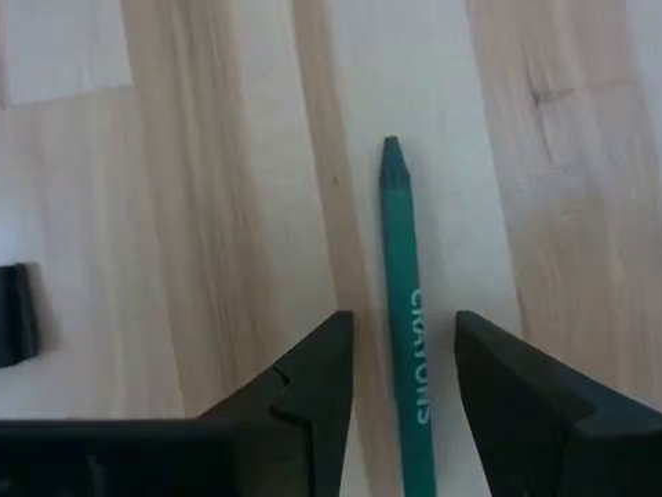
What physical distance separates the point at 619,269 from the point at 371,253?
0.06 metres

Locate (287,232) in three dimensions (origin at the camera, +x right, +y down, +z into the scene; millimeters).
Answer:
(-11, -4, 115)

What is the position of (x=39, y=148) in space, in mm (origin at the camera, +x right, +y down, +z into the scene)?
(-76, -26, 123)

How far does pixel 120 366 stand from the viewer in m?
0.12

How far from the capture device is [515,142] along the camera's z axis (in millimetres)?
108

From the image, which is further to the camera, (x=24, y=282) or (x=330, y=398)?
(x=24, y=282)

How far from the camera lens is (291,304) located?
4.50 inches

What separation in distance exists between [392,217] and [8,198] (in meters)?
0.10

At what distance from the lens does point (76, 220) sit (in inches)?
4.77

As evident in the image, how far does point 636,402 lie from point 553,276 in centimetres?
5.0

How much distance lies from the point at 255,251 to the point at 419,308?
0.142 ft

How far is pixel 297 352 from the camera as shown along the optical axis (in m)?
0.08

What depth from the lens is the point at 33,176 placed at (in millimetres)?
123

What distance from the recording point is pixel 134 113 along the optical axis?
0.12 meters

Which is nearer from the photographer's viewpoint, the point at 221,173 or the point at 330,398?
the point at 330,398

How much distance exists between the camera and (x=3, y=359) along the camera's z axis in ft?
0.39

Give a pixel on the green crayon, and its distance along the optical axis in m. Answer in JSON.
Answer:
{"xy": [406, 318], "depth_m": 0.107}

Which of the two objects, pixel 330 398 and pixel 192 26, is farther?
pixel 192 26
